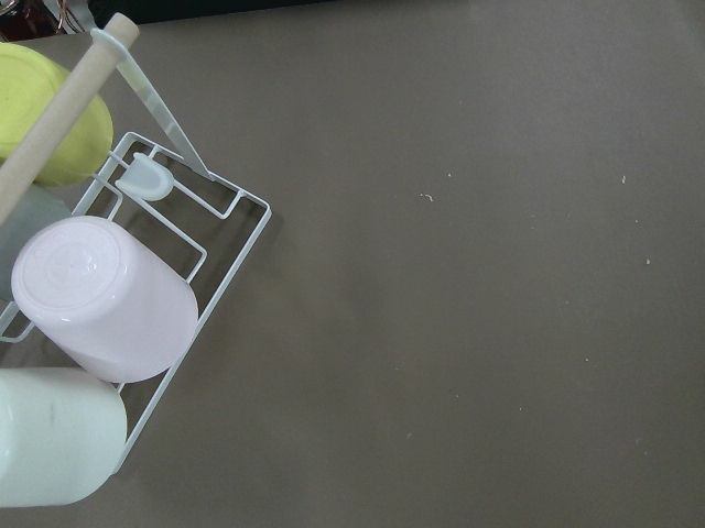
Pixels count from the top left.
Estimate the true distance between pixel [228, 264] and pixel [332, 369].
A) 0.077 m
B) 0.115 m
B)
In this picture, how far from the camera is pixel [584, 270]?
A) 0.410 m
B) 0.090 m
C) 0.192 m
A)
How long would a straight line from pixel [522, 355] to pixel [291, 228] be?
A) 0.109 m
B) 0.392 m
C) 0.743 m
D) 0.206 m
D)
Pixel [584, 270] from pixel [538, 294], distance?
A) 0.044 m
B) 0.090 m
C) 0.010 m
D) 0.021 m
A)
